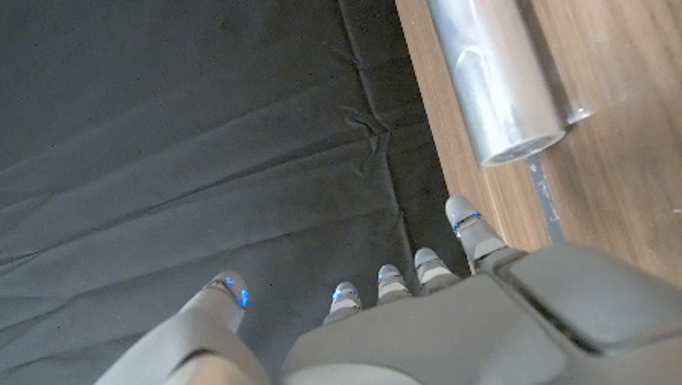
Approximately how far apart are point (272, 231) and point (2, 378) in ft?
1.662

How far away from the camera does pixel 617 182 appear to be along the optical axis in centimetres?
16.8

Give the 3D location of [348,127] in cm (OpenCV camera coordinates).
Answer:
(1.2, -9.5, 55.6)

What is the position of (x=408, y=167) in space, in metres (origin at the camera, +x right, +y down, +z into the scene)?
(0.106, -0.035, 0.540)

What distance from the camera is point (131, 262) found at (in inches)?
21.74

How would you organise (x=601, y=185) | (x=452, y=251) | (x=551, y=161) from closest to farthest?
1. (x=601, y=185)
2. (x=551, y=161)
3. (x=452, y=251)

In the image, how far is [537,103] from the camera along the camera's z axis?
0.194 m

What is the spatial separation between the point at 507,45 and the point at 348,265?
0.377 metres

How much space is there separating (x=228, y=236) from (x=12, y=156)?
44.0cm

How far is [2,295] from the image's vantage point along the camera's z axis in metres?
0.569

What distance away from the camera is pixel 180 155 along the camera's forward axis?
573 millimetres

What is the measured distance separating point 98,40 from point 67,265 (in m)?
0.375

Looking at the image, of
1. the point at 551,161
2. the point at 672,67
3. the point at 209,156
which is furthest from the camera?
the point at 209,156

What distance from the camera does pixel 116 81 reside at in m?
0.613

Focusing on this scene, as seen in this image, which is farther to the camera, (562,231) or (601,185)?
(562,231)

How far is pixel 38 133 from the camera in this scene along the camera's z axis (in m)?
0.618

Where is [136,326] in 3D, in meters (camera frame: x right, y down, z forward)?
(-0.331, 0.199, 0.533)

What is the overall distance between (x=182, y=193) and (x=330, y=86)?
11.57 inches

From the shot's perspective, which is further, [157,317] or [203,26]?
[203,26]

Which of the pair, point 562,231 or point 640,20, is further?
point 562,231

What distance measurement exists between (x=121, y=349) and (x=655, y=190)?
2.176ft

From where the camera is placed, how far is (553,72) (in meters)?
0.196

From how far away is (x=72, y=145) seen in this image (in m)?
0.603
